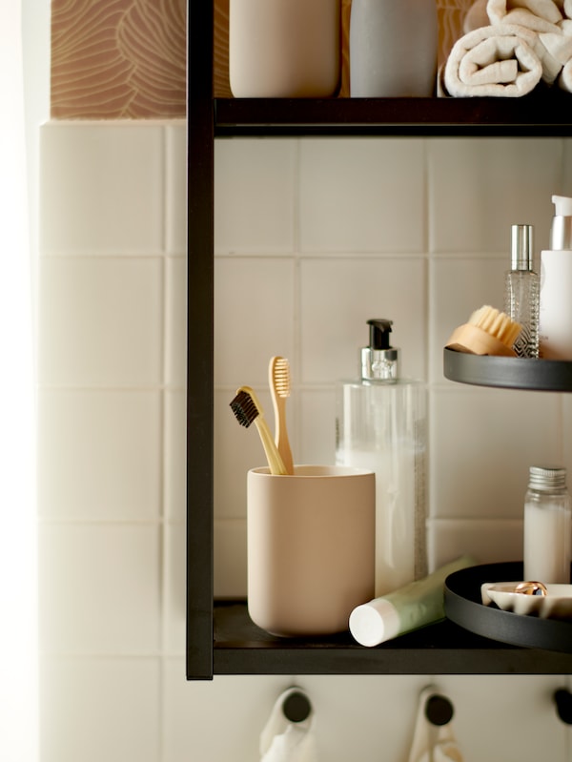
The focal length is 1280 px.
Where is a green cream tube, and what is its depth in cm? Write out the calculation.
Pixel: (404, 607)
Edge pixels: (355, 637), (475, 562)
Span in pixels = sqrt((475 - 355)^2 + (637 - 562)^2) = 142 px
Physical span: about 9.5 cm
Distance from the camera = focal length * physical span / span in pixels = 1280 * 9.5 / 142 = 85.6 cm
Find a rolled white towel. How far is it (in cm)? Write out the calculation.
Pixel: (493, 63)
Edge pixels: (442, 75), (536, 53)
Span in pixels = sqrt((536 - 442)^2 + (75 - 53)^2) = 97 px
Physical span: about 6.2 cm
Distance from the camera = focal length * physical span / span in pixels = 1280 * 6.2 / 97 = 81.8 cm
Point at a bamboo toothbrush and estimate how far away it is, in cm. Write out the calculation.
Pixel: (280, 406)
Edge pixels: (276, 357), (287, 472)
Span in pixels = sqrt((287 - 276)^2 + (472 - 357)^2) = 116 px
Physical span: about 8.0 cm
Distance from the camera = focal length * physical span / span in pixels = 1280 * 8.0 / 116 = 88.3 cm
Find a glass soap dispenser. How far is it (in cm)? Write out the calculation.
Pixel: (387, 454)
Edge pixels: (372, 320), (402, 586)
Span in pixels = sqrt((402 - 372)^2 + (586 - 320)^2) = 268 px
Physical span: about 18.8 cm
Distance from the camera = focal length * physical span / span in pixels = 1280 * 18.8 / 268 = 89.8 cm
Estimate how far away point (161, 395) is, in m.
0.966
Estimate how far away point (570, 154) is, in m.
0.959
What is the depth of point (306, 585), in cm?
84.5
